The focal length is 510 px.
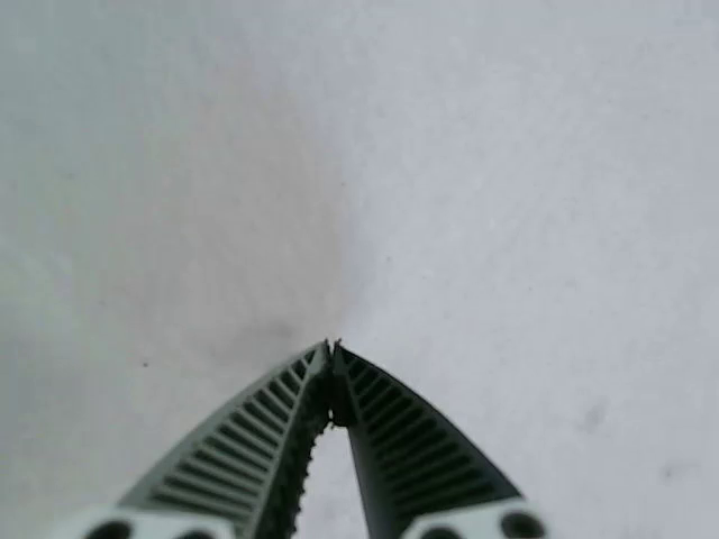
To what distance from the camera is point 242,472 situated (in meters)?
0.09

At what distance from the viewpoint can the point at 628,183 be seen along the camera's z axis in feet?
0.43

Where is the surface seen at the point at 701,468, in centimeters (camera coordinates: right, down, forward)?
(10.2, 5.9, 14.7)

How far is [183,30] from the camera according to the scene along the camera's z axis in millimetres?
116

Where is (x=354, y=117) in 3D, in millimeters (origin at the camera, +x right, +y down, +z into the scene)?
(2, -35, 123)

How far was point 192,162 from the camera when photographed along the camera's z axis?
12.1 cm

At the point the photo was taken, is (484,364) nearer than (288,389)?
No

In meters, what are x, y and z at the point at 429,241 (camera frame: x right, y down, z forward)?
(0.021, -0.005, 0.130)

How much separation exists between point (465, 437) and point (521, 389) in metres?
0.05

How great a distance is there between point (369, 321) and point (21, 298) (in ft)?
0.28

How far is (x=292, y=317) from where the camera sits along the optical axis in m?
0.13

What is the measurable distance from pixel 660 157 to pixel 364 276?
82 mm

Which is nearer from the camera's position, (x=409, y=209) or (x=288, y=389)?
(x=288, y=389)

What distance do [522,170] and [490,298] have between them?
3.4 centimetres

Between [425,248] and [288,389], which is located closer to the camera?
[288,389]

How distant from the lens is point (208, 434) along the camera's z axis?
0.09 meters

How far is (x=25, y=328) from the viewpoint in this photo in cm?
12.3

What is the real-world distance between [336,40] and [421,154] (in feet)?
0.11

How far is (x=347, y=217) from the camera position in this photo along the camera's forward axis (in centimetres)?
12.7

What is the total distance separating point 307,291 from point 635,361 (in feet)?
0.30

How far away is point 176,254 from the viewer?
0.407 ft
